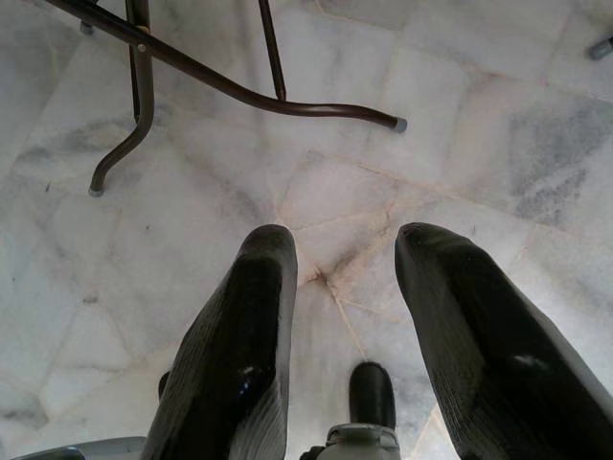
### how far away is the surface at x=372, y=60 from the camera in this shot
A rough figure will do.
78 cm

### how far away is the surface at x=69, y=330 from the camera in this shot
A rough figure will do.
78 cm

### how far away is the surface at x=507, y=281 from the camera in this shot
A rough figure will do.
8 cm

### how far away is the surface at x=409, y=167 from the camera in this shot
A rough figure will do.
72 cm

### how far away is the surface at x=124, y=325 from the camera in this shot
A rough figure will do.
76 cm

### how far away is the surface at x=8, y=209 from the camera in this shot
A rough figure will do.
88 cm

